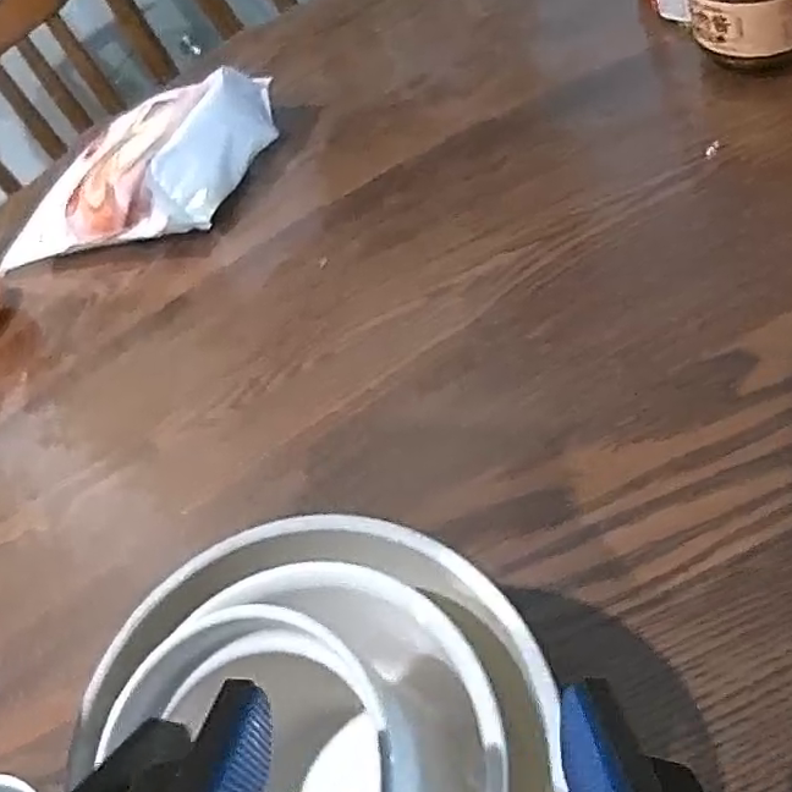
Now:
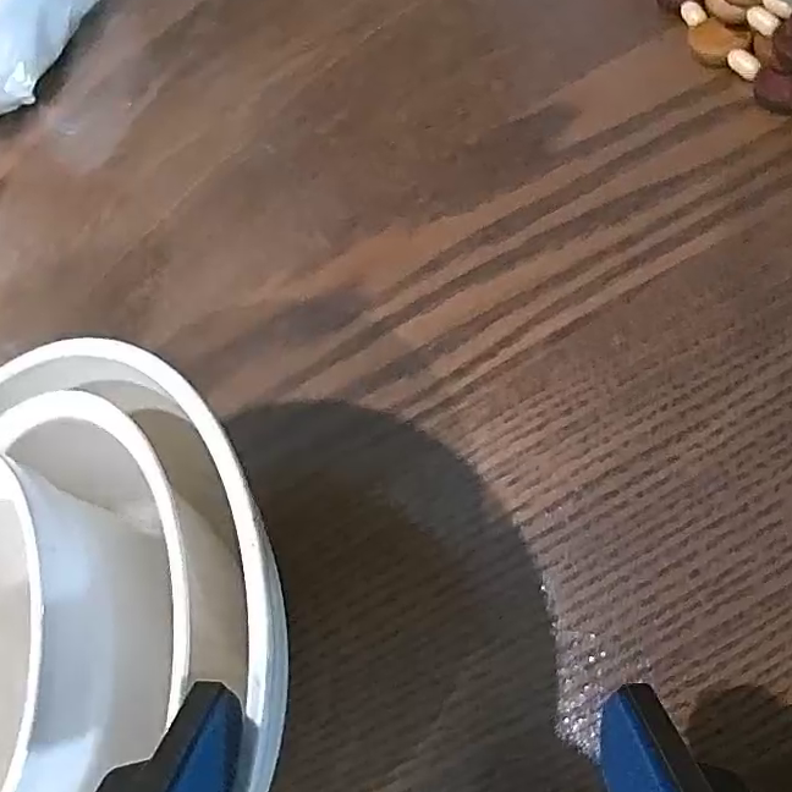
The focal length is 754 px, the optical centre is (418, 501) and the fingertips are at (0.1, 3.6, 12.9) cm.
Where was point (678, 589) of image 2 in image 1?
out of view
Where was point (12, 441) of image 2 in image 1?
[291, 593]
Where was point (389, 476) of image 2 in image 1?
[596, 662]
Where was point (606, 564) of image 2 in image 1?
[767, 744]
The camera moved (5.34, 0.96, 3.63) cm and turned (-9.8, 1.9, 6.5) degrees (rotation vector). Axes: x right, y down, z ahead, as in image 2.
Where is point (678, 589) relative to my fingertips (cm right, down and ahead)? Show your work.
In image 1: out of view, so can't triangulate
Depth ≈ 14.5 cm
Right of the camera ≈ 5.3 cm
Down from the camera ≈ 1.8 cm
From the fingertips = (right, down, depth) − fingertips = (5.3, 1.8, 14.5) − (0.1, 3.6, 12.9) = (5.2, -1.8, 1.6) cm
Would closing now pinch that exact spot? no
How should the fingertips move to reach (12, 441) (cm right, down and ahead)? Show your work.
In image 1: (291, 593)
Lens distortion: too large to triangulate
Depth ≈ 15.3 cm
Right of the camera ≈ -9.2 cm
Down from the camera ≈ -1.4 cm
From the fingertips = (right, down, depth) − fingertips = (-9.2, -1.4, 15.3) − (0.1, 3.6, 12.9) = (-9.3, -5.0, 2.4) cm
Would closing now pinch that exact spot? no
